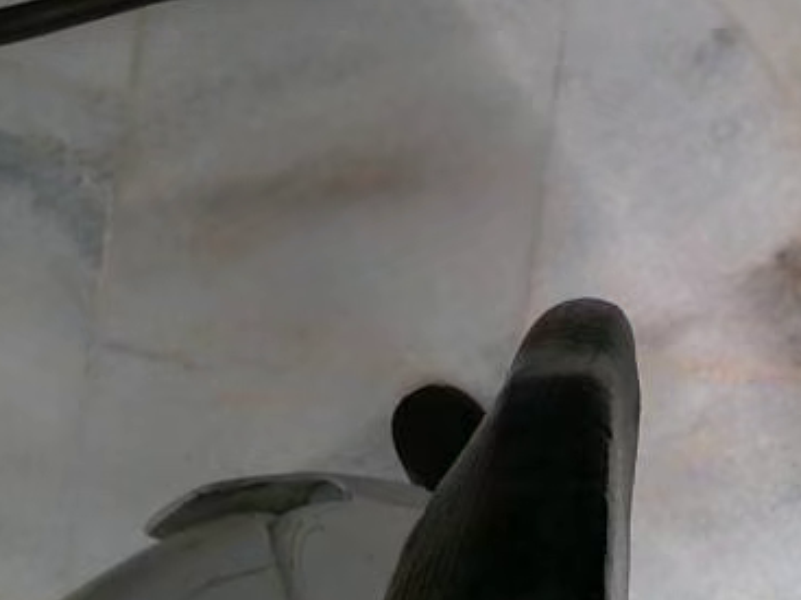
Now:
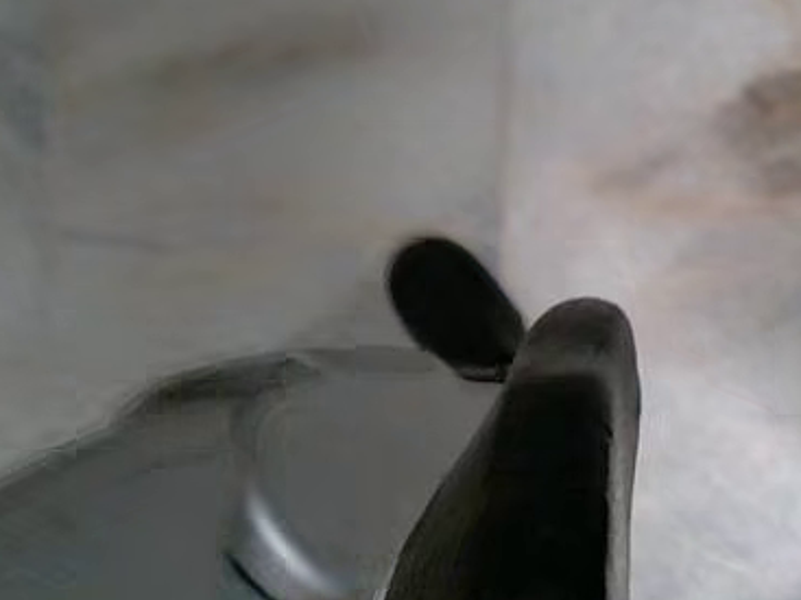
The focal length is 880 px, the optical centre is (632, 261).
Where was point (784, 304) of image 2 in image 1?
[800, 480]
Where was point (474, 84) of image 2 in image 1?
[506, 230]
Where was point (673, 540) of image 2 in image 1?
out of view
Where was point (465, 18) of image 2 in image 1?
[504, 165]
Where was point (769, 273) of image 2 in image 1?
[787, 447]
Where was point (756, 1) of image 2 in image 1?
[796, 165]
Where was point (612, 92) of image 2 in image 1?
[642, 249]
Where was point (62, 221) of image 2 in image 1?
[107, 333]
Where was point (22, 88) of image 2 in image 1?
[88, 202]
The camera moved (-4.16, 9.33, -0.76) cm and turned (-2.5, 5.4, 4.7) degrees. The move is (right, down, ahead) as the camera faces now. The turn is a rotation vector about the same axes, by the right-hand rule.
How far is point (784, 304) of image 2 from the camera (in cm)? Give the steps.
Match in image 1: (800, 480)
Lens distortion: small
With the camera's turn undone = (800, 480) rotated by (2.5, -5.4, -4.7) degrees = (730, 426)
Disparity in y = 426 - 304 = 122 px
Pixels from centre = 426 - 261 = 165 px
Depth = (focal length · move down - pixels from centre · move ahead) / disparity = (880 · 9.33 - 165 · (-0.76)) / 122 = (8210.4 - (-125.4)) / 122 = 8335.8 / 122 = 68.3 cm
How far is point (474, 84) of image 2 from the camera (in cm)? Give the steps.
Match in image 1: (506, 230)
Lens distortion: small
With the camera's turn undone = (506, 230) rotated by (2.5, -5.4, -4.7) degrees = (416, 205)
Disparity in y = 205 - 84 = 121 px
Pixels from centre = 205 - 261 = -56 px
Depth = (focal length · move down - pixels from centre · move ahead) / disparity = (880 · 9.33 - (-56) · (-0.76)) / 121 = (8210.4 - 42.56) / 121 = 8167.84 / 121 = 67.5 cm
